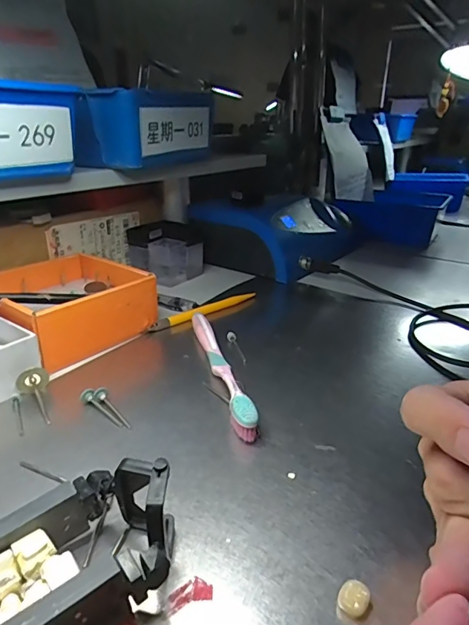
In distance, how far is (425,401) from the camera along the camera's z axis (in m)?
0.155

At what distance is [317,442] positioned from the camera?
0.860ft

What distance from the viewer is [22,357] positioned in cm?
30.4

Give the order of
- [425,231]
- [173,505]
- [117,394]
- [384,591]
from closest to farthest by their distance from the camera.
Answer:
[384,591]
[173,505]
[117,394]
[425,231]

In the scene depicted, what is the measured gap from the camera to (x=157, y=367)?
34.6 centimetres

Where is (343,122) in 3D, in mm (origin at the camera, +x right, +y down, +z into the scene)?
(194, -338, 774)

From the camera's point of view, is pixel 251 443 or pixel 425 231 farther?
pixel 425 231

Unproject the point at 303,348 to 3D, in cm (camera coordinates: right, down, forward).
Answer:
(5.9, 3.1, 37.2)

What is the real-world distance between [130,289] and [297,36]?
0.652 metres

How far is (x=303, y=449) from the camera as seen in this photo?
25.6 centimetres

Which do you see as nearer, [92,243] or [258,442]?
[258,442]

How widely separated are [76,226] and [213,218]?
0.573ft

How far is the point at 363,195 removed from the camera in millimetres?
811

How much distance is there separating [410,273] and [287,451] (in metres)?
0.407

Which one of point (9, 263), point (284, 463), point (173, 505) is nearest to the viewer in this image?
point (173, 505)

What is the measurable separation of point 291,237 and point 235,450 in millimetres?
336

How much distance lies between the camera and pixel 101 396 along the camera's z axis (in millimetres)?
294

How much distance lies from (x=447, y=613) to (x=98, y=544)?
5.91 inches

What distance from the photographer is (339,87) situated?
1152 millimetres

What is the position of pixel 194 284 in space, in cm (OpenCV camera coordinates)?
(-5.0, -3.5, 54.3)

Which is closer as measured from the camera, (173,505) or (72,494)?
(72,494)

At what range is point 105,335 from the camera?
0.369 metres

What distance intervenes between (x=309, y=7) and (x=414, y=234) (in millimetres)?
398
